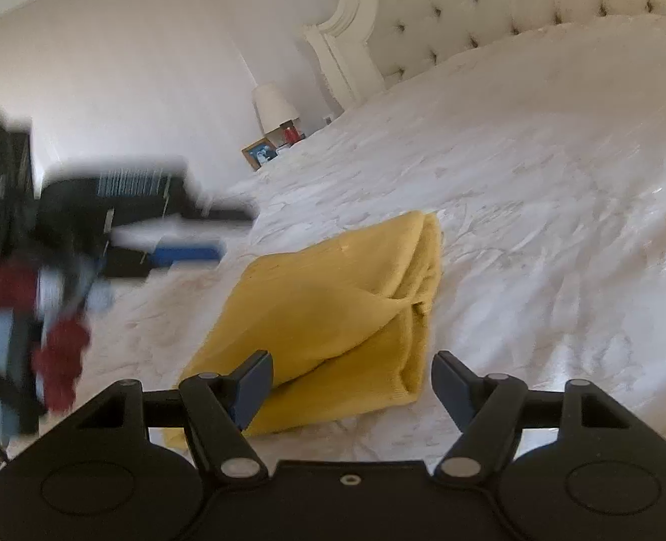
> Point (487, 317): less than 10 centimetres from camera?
No
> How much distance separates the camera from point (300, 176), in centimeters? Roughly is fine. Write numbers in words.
Eighty centimetres
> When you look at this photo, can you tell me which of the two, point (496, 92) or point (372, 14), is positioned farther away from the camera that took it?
Point (372, 14)
